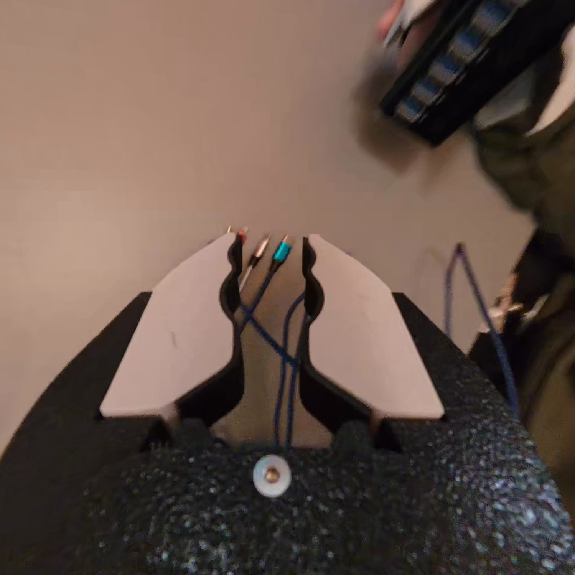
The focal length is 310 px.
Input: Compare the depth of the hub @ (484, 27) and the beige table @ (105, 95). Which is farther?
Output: the beige table
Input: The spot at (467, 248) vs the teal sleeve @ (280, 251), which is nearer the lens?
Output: the teal sleeve @ (280, 251)
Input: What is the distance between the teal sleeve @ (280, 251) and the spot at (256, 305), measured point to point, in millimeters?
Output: 45mm
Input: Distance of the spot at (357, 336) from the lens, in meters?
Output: 0.081m
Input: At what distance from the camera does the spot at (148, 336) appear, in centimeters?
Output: 7.8cm
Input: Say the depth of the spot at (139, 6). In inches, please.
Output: 7.5in
